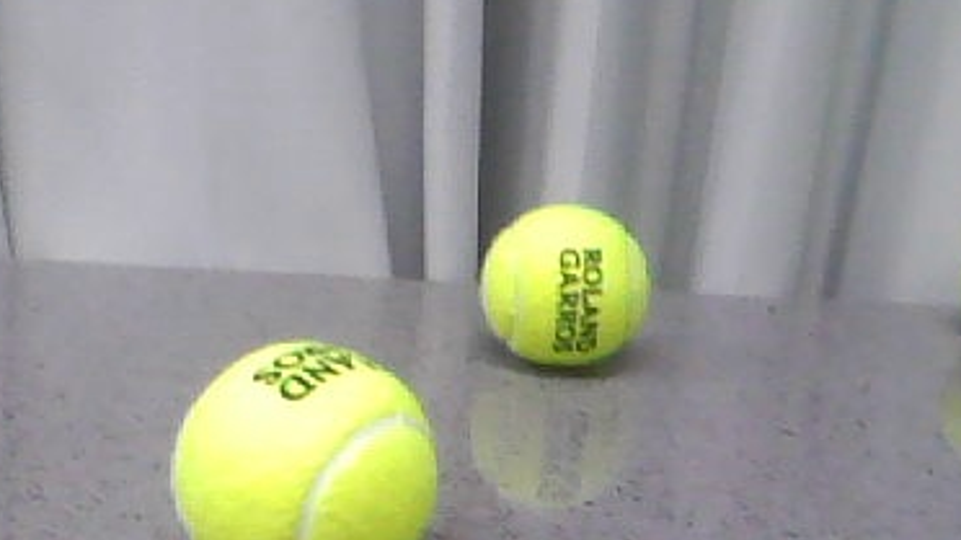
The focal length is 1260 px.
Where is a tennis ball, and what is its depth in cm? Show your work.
Pixel: (303, 474)
Endpoints: (186, 529), (422, 411)
Apparent size = √((422 - 186)² + (529 - 411)²) = 264 px
Actual size ≈ 6.6 cm
Depth = focal length · actual size / apparent size = 1260 · 6.6 / 264 = 31.5 cm
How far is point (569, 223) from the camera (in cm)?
50.3
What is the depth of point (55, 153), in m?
0.64
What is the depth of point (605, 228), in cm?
50.7
